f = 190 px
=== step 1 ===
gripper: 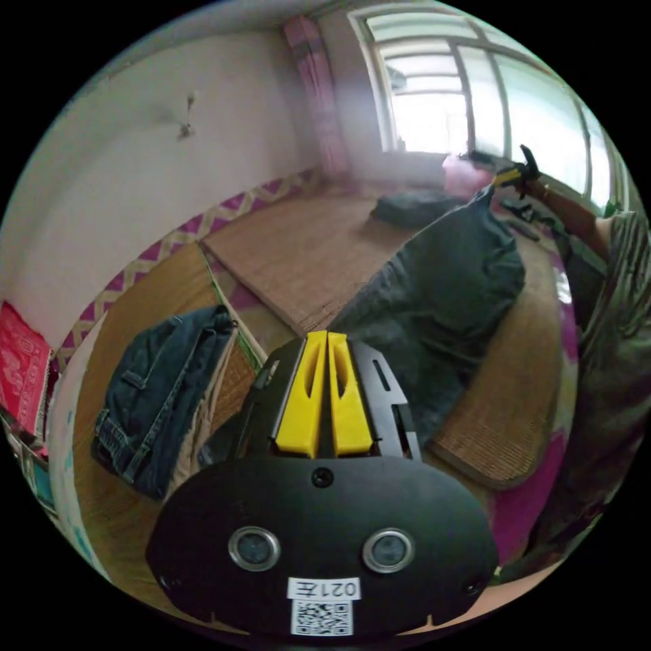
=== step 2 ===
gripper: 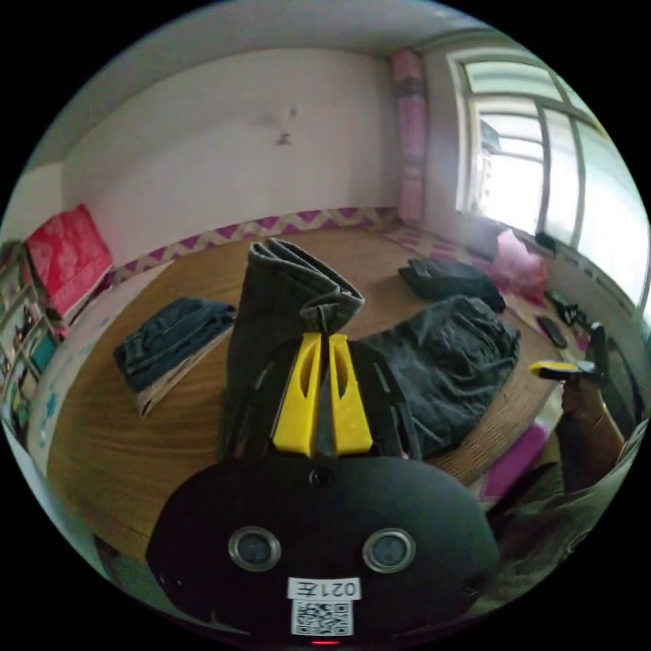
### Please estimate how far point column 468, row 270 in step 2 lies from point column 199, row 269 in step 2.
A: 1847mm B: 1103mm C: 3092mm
A: 1847mm

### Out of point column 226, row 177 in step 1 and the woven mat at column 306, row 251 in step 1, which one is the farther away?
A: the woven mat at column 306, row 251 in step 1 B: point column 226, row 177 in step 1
B: point column 226, row 177 in step 1

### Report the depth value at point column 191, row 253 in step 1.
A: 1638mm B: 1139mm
B: 1139mm

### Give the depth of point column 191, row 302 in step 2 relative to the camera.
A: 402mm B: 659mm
B: 659mm

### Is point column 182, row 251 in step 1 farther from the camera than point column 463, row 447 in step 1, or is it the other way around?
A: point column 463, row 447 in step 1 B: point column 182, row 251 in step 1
B: point column 182, row 251 in step 1

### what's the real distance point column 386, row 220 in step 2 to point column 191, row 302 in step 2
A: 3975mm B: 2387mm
B: 2387mm

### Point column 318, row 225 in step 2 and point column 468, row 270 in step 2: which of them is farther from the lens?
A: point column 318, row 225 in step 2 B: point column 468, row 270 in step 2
A: point column 318, row 225 in step 2

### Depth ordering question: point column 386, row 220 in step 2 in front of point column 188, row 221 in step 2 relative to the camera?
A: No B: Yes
A: No

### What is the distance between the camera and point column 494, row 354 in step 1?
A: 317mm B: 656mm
A: 317mm

